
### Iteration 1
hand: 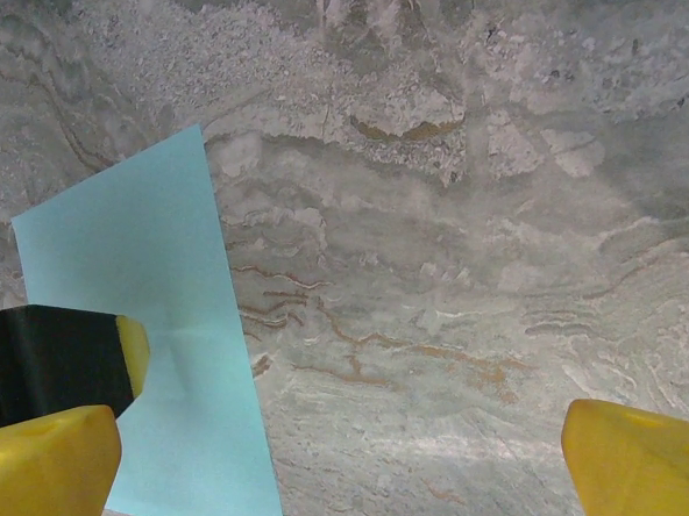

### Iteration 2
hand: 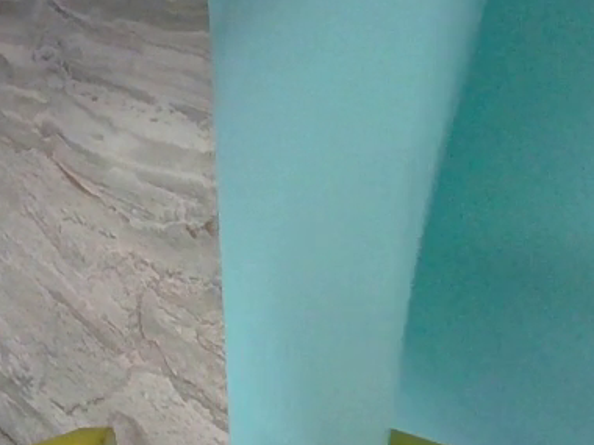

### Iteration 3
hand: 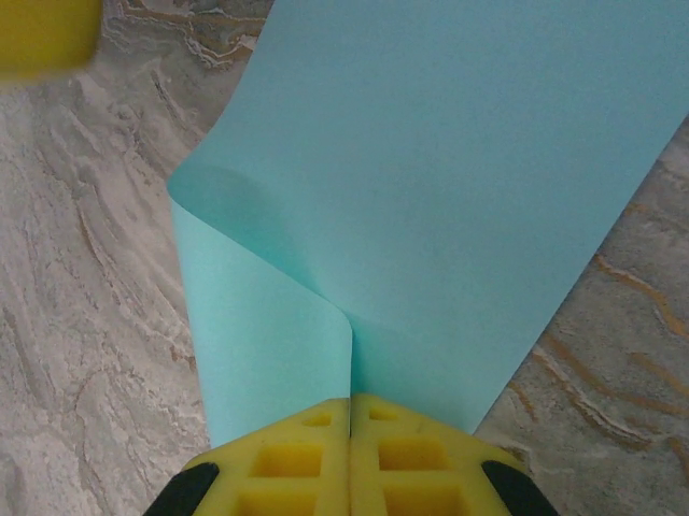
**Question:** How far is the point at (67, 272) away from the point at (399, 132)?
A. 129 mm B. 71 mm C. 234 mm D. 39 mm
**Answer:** A. 129 mm

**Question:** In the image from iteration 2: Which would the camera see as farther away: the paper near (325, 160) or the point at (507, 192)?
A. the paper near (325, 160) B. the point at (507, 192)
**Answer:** A. the paper near (325, 160)

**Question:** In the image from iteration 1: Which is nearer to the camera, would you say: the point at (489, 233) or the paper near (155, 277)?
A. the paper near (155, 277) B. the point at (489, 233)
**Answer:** B. the point at (489, 233)

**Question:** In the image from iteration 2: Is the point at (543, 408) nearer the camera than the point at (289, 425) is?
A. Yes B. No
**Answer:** A. Yes

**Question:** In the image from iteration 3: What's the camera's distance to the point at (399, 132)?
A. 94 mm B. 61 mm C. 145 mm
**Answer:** A. 94 mm

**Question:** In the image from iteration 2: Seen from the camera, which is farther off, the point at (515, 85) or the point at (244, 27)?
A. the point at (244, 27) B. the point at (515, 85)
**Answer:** A. the point at (244, 27)

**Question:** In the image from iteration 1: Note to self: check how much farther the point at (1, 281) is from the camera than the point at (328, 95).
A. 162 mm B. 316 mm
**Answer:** A. 162 mm

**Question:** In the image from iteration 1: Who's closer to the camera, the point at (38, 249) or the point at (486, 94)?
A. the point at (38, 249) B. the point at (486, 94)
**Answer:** B. the point at (486, 94)

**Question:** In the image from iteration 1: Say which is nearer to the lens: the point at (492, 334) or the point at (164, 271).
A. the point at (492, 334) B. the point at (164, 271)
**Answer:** A. the point at (492, 334)

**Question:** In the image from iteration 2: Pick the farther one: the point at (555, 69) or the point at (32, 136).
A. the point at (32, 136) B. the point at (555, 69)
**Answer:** A. the point at (32, 136)

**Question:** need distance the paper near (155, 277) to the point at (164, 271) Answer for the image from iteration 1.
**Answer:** 9 mm

